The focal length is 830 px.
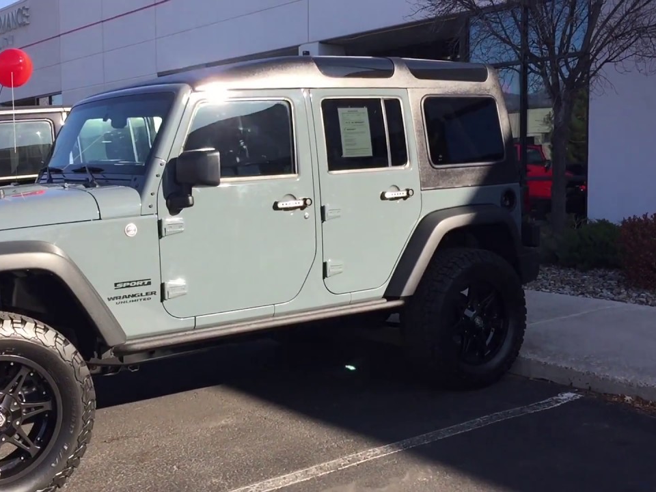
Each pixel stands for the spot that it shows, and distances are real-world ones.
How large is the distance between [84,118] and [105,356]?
5.26ft

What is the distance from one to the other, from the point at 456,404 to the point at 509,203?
1.54m

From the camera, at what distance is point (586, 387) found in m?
5.82

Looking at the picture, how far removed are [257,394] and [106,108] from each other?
220 centimetres

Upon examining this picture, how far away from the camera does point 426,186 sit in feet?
18.2

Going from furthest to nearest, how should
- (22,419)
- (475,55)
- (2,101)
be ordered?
(2,101) → (475,55) → (22,419)

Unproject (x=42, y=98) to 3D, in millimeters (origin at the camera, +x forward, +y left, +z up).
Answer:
(28254, 9868, 5121)

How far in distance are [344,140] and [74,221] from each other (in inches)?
71.0

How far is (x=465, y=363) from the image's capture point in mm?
5691

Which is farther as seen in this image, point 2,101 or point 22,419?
point 2,101

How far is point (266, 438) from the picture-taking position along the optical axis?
16.0 feet

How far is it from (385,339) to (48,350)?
345 centimetres

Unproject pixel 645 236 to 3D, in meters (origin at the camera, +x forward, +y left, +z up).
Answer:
(8.67, -3.25, 0.10)

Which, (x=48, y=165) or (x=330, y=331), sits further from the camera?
(x=330, y=331)

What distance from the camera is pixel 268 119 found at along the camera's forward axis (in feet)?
16.0

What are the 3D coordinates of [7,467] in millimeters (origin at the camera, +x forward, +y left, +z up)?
(3903, 1533, -1059)

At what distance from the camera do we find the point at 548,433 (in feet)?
16.3

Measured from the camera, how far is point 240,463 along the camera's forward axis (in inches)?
177

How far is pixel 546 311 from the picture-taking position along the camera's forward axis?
7744 mm

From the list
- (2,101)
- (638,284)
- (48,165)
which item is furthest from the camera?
(2,101)

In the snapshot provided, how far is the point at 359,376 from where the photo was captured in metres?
6.23

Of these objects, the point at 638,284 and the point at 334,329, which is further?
the point at 638,284

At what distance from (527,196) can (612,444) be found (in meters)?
8.78
